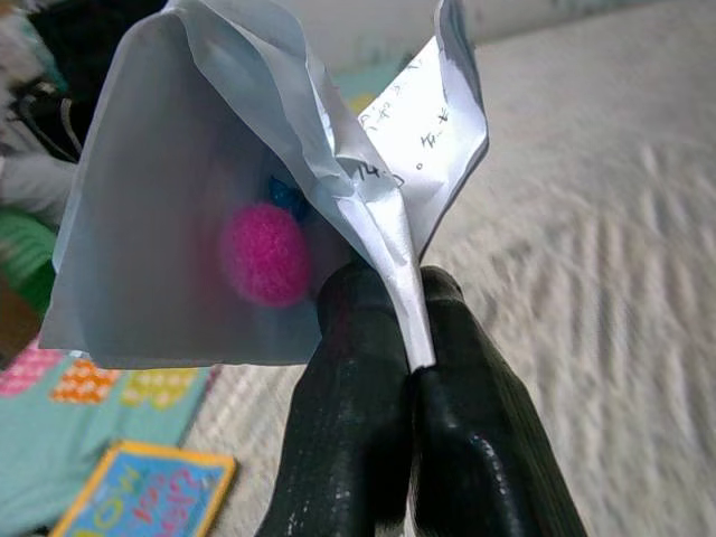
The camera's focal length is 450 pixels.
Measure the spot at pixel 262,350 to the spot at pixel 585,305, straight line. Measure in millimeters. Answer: 463 millimeters
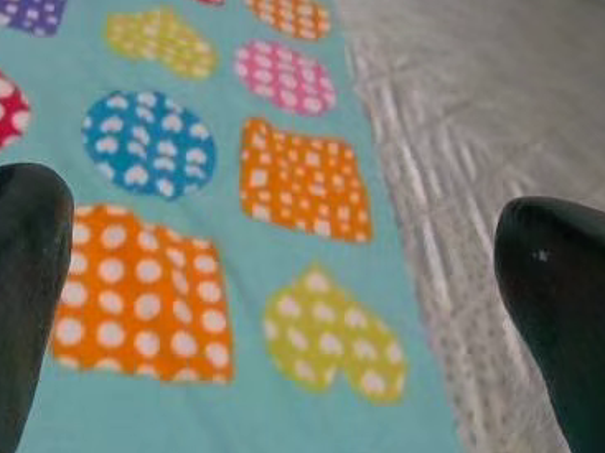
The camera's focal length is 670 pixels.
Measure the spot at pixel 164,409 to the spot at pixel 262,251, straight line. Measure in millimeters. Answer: 167 millimeters
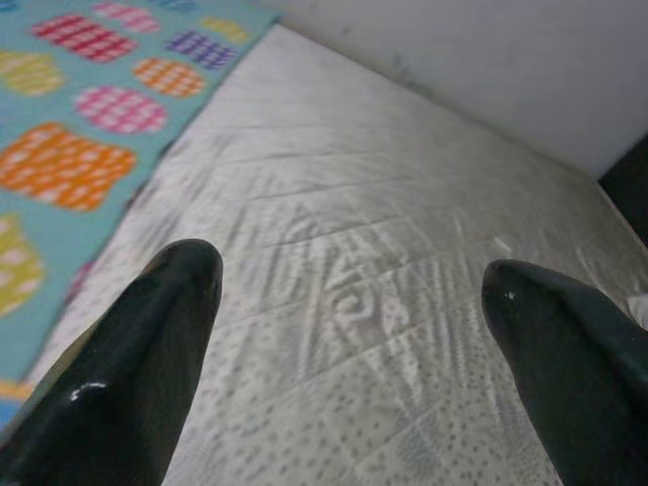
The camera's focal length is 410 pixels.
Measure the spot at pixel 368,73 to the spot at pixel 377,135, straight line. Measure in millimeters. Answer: 376 millimeters
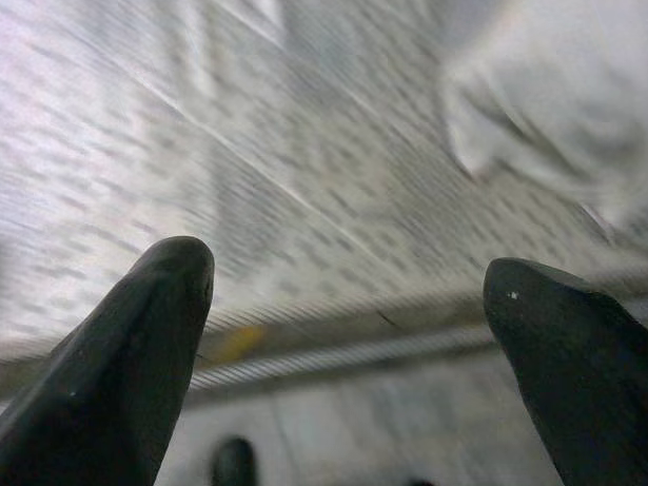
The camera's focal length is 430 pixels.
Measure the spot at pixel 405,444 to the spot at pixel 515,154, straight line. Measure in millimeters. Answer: 529 millimeters
